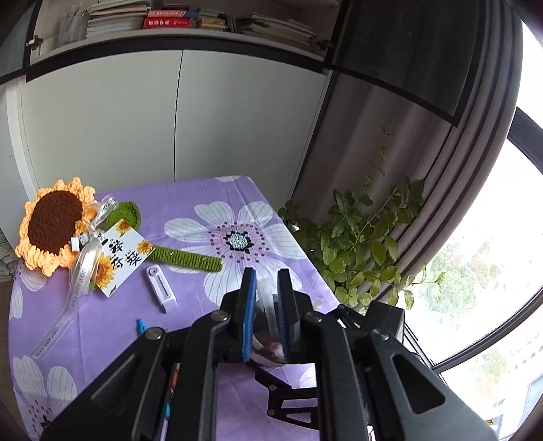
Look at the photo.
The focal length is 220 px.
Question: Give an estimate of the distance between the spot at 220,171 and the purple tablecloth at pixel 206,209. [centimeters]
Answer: 37 centimeters

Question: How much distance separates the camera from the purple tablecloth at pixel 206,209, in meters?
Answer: 0.43 meters

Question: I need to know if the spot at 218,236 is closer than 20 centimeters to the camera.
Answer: nope

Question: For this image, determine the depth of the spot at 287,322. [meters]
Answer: 0.08 meters

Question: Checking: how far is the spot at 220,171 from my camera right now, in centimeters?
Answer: 76 centimeters

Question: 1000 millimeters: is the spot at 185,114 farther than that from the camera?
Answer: nope

